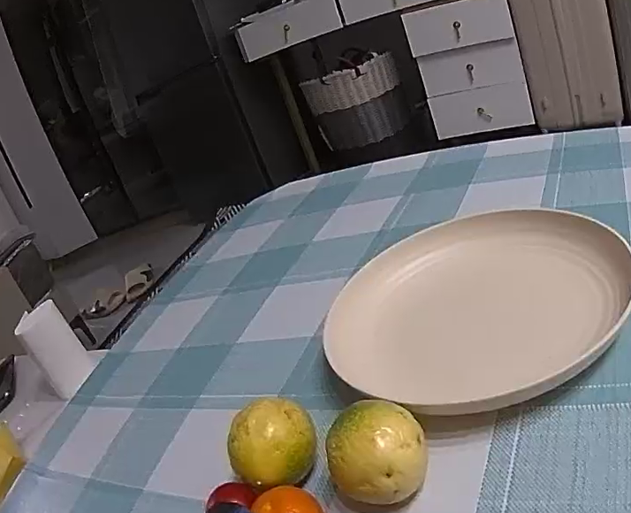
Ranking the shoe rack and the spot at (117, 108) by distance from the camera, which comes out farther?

no shoe rack in this image

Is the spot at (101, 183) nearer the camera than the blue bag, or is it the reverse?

no blue bag visible

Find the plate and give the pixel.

(482, 308)

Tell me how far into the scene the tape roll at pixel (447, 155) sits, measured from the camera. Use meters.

not in this picture

